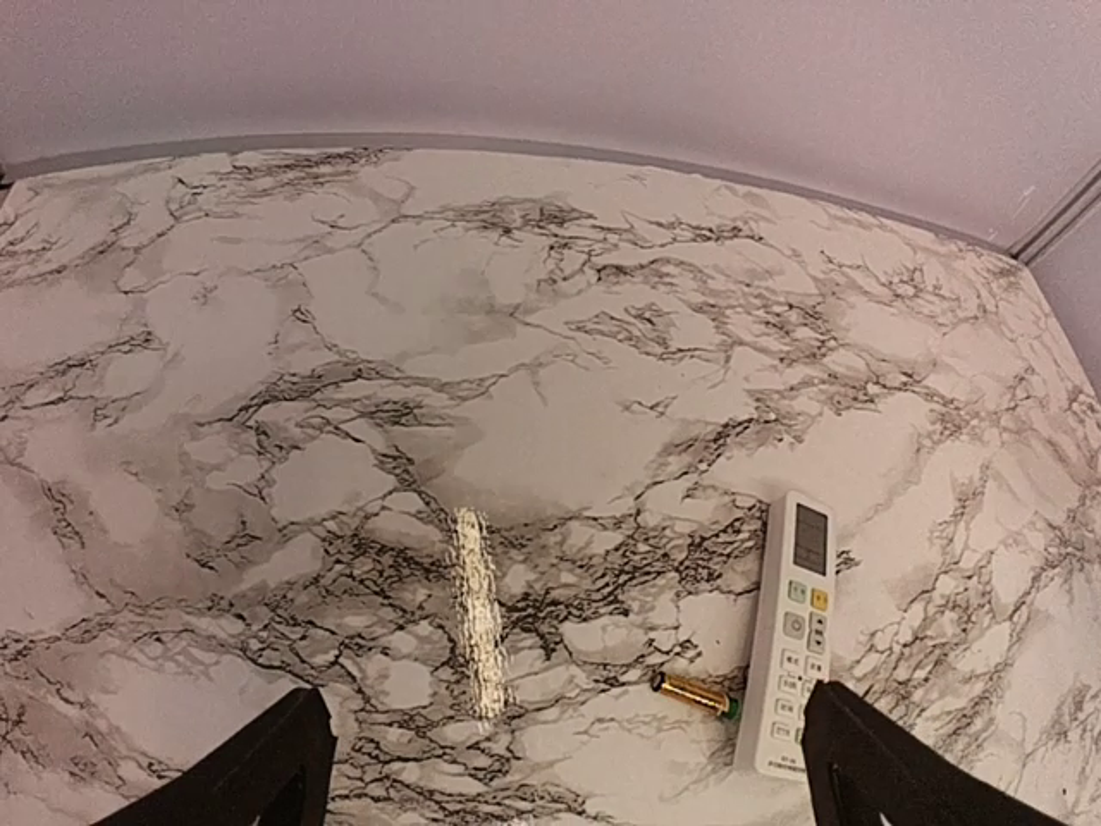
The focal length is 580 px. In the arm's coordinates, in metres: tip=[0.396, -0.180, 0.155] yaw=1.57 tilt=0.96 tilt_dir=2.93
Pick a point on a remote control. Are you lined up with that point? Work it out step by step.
Remote control: pixel (788, 634)
Spot straight below the gripper: (471, 722)
Offset right in the image ~ 0.140 m
Offset up in the image ~ 0.034 m
Image right, in the arm's axes = (cos(yaw), sin(yaw)) = (cos(1.57), sin(1.57)) = (0.001, 1.000)
Image up, in the arm's axes = (-sin(yaw), cos(yaw)) = (-1.000, 0.001)
Move = offset right * image right + offset up * image up = 0.140 * (0.001, 1.000) + 0.034 * (-1.000, 0.001) = (-0.034, 0.140) m
Goal = tip + move = (0.396, -0.180) + (-0.034, 0.140) = (0.362, -0.040) m
Length of the move = sqrt((-0.034)**2 + 0.140**2) = 0.144 m
Lined up (within 0.02 m)? 0.144 >= 0.02, so no
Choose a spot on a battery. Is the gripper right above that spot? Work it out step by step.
Battery: pixel (695, 694)
Spot straight below the gripper: (471, 722)
Offset right in the image ~ 0.100 m
Offset up in the image ~ 0.010 m
Image right, in the arm's axes = (cos(yaw), sin(yaw)) = (cos(1.57), sin(1.57)) = (0.001, 1.000)
Image up, in the arm's axes = (-sin(yaw), cos(yaw)) = (-1.000, 0.001)
Move = offset right * image right + offset up * image up = 0.100 * (0.001, 1.000) + 0.010 * (-1.000, 0.001) = (-0.010, 0.100) m
Goal = tip + move = (0.396, -0.180) + (-0.010, 0.100) = (0.386, -0.080) m
Length of the move = sqrt((-0.010)**2 + 0.100**2) = 0.100 m
Lined up (within 0.02 m)? 0.100 >= 0.02, so no
